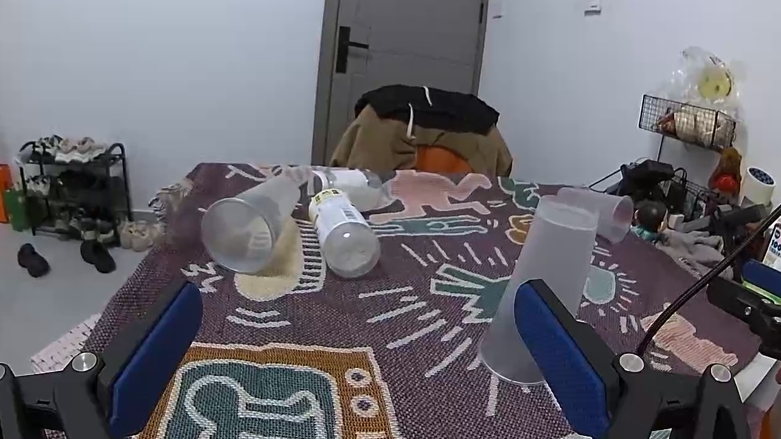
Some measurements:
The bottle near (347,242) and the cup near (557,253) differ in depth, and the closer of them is the cup.
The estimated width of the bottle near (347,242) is 6 centimeters.
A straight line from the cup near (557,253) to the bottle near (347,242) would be 22 centimeters long.
